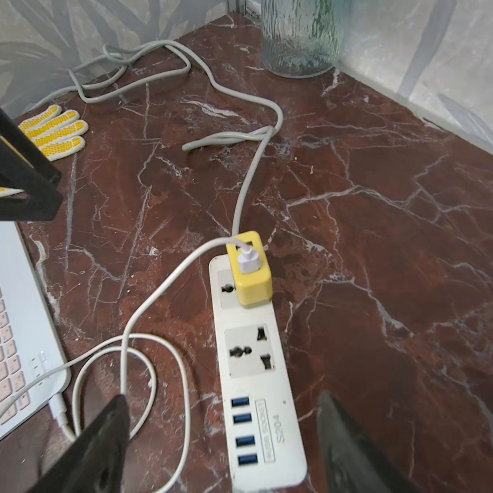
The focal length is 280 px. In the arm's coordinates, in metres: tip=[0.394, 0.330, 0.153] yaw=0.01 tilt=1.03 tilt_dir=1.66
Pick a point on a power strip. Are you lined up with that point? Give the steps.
Power strip: pixel (267, 459)
Where the gripper would land, going straight down: (242, 422)
Error right in the picture ≈ 0.015 m
Error up in the picture ≈ -0.020 m
Picture right, in the arm's axes = (cos(yaw), sin(yaw)) = (cos(0.01), sin(0.01)) = (1.000, 0.010)
Picture up, in the arm's axes = (-sin(yaw), cos(yaw)) = (-0.010, 1.000)
Move = error right * picture right + error up * picture up = 0.015 * (1.000, 0.010) + (-0.020) * (-0.010, 1.000) = (0.015, -0.020) m
Goal = tip + move = (0.394, 0.330) + (0.015, -0.020) = (0.409, 0.310) m
Length of the move = sqrt(0.015^2 + (-0.020)^2) = 0.025 m
Lined up (within 0.02 m)? 0.025 >= 0.02, so no
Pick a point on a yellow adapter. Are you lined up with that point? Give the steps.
Yellow adapter: pixel (253, 284)
Where the gripper would land, going straight down: (242, 422)
Error right in the picture ≈ 0.012 m
Error up in the picture ≈ 0.074 m
Picture right, in the arm's axes = (cos(yaw), sin(yaw)) = (cos(0.01), sin(0.01)) = (1.000, 0.010)
Picture up, in the arm's axes = (-sin(yaw), cos(yaw)) = (-0.010, 1.000)
Move = error right * picture right + error up * picture up = 0.012 * (1.000, 0.010) + 0.074 * (-0.010, 1.000) = (0.011, 0.074) m
Goal = tip + move = (0.394, 0.330) + (0.011, 0.074) = (0.405, 0.404) m
Length of the move = sqrt(0.011^2 + 0.074^2) = 0.075 m
Lined up (within 0.02 m)? 0.075 >= 0.02, so no
